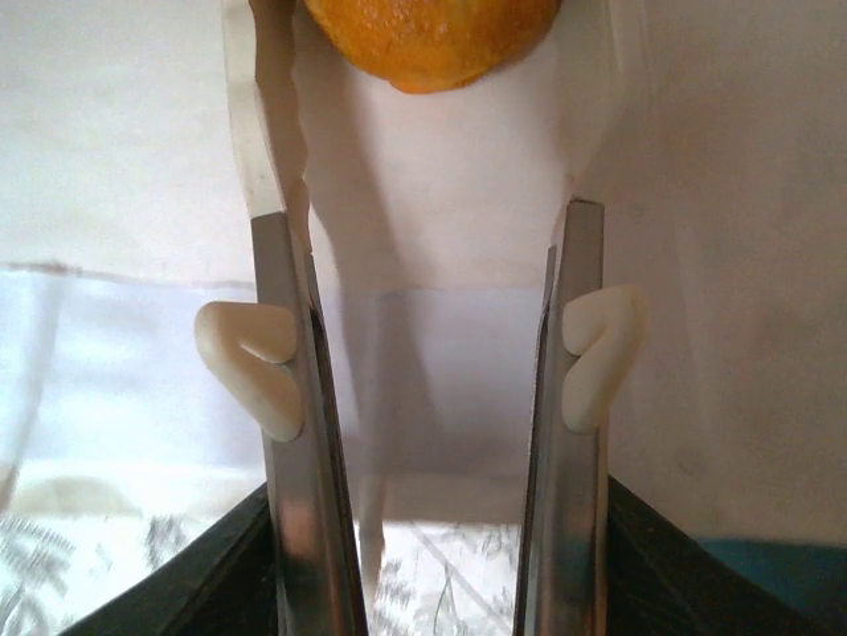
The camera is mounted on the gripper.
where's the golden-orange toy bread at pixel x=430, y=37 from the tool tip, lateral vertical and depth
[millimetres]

Left: 1 mm, up: 78 mm, forward: 92 mm

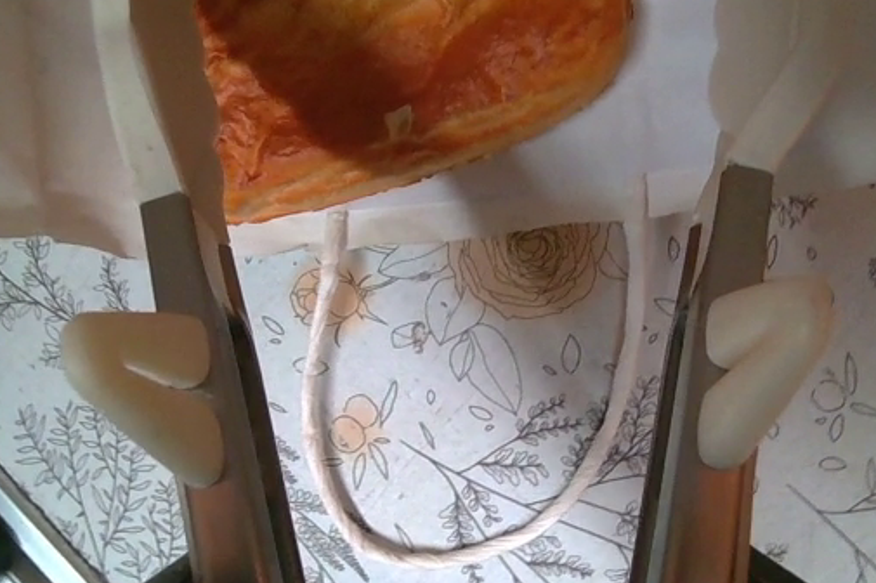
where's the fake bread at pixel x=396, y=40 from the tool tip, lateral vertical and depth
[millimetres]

Left: 14 mm, up: 64 mm, forward: 89 mm

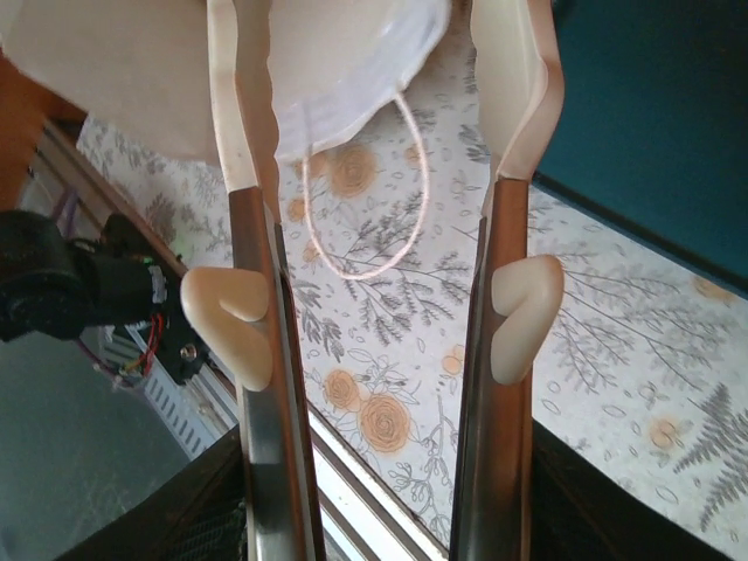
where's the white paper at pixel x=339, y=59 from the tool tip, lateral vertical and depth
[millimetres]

Left: 28 mm, up: 70 mm, forward: 272 mm

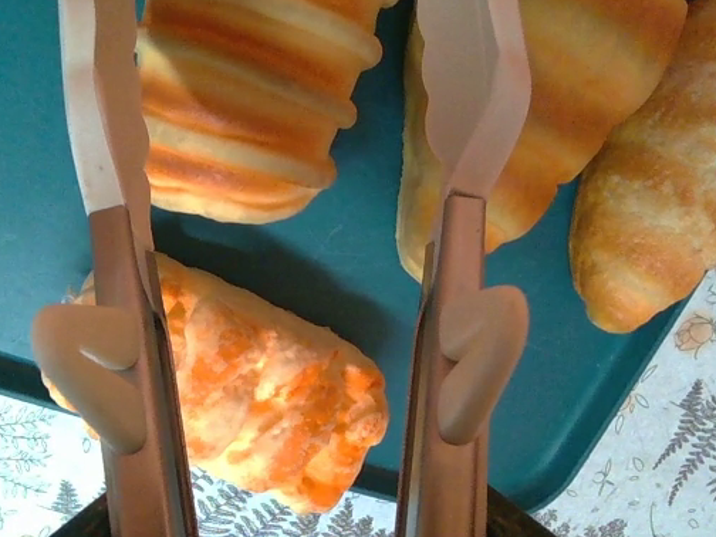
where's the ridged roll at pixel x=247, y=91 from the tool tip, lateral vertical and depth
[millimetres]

Left: 12 mm, up: 61 mm, forward: 80 mm

